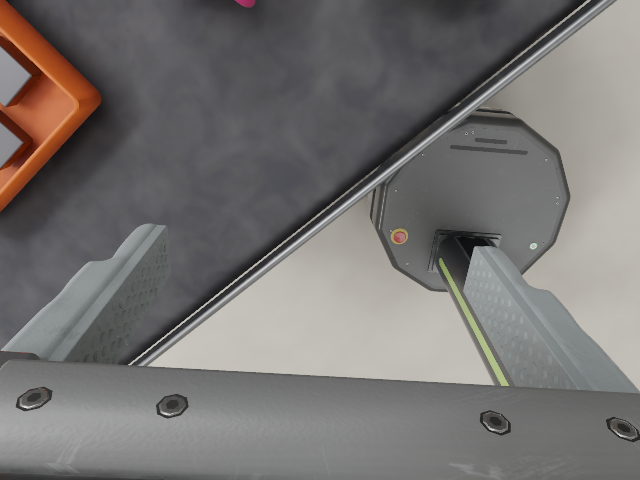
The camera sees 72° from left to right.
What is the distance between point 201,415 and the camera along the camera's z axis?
6.6 centimetres

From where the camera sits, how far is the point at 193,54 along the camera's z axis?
16.49 inches

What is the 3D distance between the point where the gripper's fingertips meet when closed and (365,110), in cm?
31.2

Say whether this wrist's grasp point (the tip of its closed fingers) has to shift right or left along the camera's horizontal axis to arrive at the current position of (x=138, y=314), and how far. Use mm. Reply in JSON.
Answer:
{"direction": "left", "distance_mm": 55}

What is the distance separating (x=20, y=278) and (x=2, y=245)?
44 millimetres

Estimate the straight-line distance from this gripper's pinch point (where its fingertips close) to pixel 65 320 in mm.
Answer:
86

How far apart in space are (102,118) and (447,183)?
88.7 centimetres

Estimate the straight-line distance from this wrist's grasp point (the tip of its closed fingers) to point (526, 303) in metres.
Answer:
0.071

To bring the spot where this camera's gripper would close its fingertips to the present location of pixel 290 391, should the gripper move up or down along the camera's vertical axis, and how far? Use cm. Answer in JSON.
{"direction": "down", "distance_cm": 1.8}

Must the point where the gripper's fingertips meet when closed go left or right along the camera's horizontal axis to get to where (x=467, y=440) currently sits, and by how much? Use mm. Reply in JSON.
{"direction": "right", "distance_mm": 22}

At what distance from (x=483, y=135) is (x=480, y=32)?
0.726 meters

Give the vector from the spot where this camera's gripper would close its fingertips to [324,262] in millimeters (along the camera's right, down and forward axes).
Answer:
(15, 71, 1372)

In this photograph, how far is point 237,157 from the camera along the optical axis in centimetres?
46.2

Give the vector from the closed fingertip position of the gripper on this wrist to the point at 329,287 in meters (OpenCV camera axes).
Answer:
(0.034, 0.163, 1.416)

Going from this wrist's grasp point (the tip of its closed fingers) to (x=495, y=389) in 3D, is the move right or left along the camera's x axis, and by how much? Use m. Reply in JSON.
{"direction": "right", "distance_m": 0.030}

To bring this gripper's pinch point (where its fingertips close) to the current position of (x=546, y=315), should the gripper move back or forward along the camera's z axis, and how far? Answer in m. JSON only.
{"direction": "back", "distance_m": 0.043}

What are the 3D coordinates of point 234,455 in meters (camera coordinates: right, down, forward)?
(-0.012, 0.030, 0.061)

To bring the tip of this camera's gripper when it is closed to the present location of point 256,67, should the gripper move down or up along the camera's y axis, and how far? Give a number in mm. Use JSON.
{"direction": "up", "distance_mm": 173}

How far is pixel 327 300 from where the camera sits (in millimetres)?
1603

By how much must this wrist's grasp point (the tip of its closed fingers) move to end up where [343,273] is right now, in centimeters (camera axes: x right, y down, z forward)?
(8.3, 11.1, 139.1)
